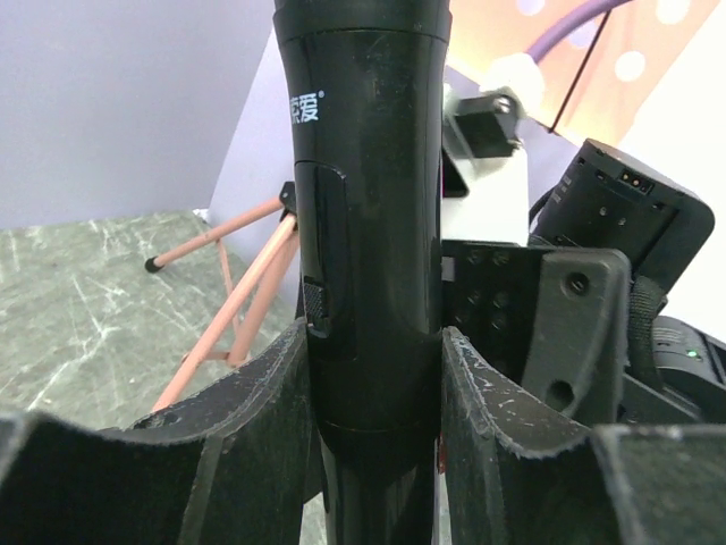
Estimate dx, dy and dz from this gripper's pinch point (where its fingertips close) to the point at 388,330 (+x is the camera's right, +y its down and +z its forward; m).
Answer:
(0.000, -0.004, -0.032)

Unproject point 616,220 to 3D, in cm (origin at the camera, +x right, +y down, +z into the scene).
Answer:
(11.2, -2.3, 20.7)

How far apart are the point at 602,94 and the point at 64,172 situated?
0.629 metres

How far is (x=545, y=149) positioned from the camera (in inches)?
14.13

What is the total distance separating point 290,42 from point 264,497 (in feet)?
0.300

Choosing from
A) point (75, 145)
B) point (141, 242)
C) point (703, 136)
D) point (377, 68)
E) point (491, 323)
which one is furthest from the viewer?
point (141, 242)

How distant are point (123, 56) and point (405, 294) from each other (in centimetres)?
63.7

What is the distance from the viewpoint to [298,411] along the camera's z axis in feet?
0.354

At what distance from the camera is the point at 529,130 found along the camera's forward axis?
1.177 feet

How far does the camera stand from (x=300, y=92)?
0.110 m

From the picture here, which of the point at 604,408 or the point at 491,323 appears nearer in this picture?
the point at 604,408

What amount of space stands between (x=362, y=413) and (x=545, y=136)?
0.995 feet

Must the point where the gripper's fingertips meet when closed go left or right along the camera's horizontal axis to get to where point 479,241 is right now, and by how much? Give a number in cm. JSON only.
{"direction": "right", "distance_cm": 3.6}

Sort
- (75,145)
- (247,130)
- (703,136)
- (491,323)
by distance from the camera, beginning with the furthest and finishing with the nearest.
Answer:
(247,130), (75,145), (703,136), (491,323)

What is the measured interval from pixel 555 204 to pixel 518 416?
169mm

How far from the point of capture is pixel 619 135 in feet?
1.161

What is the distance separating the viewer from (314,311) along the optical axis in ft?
0.404

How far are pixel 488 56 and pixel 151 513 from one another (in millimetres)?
388

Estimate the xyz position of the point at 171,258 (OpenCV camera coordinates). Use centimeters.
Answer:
(-24.6, -1.8, 65.6)

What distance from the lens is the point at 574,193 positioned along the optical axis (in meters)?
0.216

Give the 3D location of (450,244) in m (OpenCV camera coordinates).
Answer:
(0.032, -0.010, 0.177)

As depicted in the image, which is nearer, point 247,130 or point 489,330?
point 489,330

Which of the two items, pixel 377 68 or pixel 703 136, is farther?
pixel 703 136

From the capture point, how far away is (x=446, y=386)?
0.113 m

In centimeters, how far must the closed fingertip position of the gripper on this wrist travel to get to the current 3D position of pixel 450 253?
4.6

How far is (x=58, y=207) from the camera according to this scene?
671 millimetres

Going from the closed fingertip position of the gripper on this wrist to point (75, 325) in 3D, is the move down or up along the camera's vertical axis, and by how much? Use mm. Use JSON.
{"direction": "down", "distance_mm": 41}
